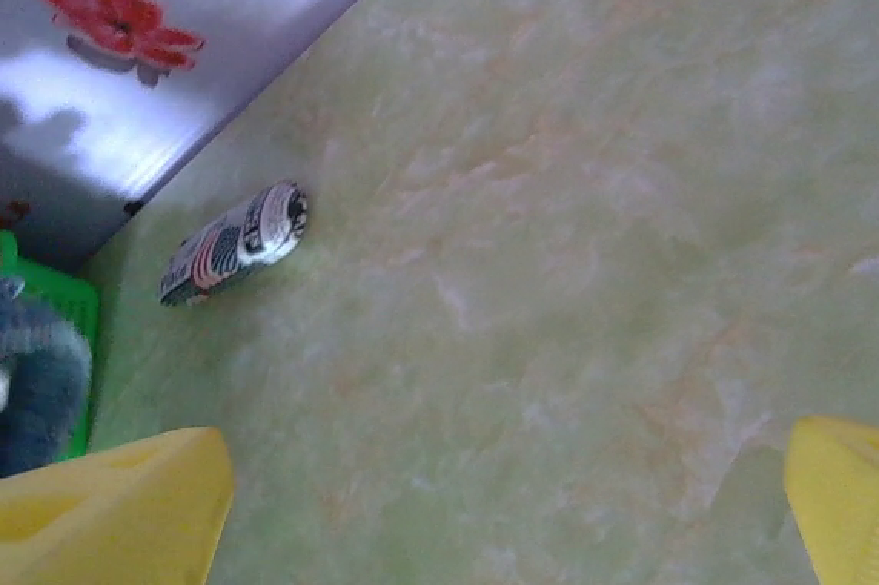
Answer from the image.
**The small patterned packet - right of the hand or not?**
Nope

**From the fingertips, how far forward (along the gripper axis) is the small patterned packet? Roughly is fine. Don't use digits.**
Three hundred three millimetres

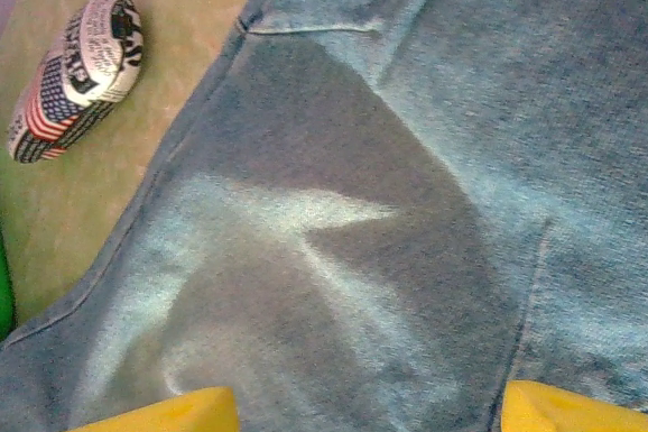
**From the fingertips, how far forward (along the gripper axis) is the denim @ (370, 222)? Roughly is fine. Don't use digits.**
Eighty-eight millimetres

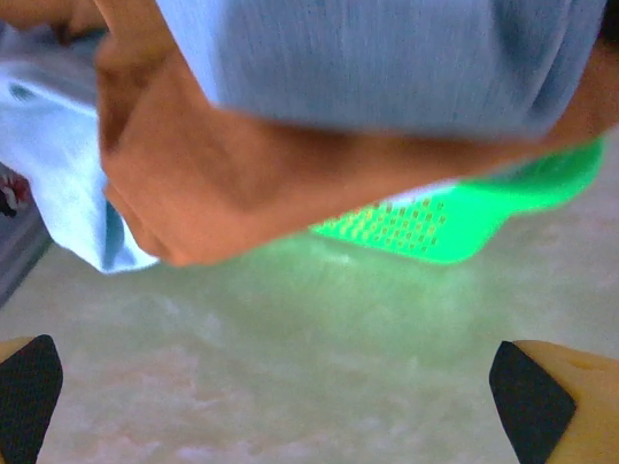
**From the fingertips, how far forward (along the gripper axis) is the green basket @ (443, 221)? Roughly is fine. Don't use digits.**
One hundred forty-four millimetres

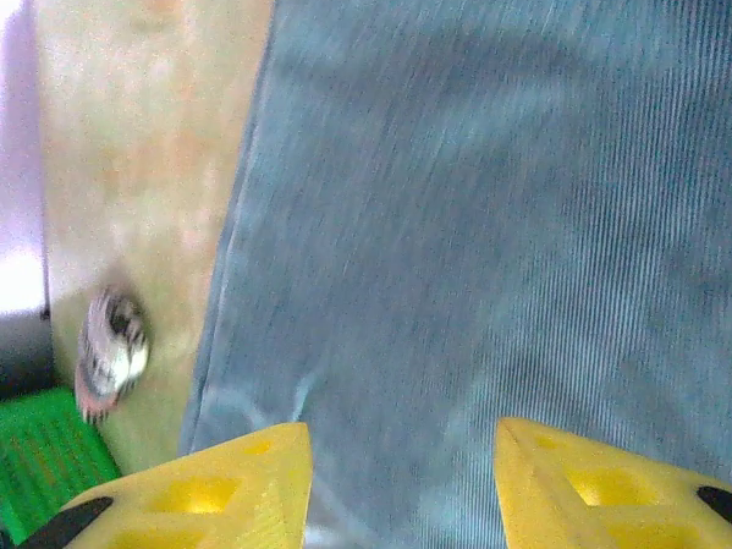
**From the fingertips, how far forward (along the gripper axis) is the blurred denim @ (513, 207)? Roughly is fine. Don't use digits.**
Forty-five millimetres

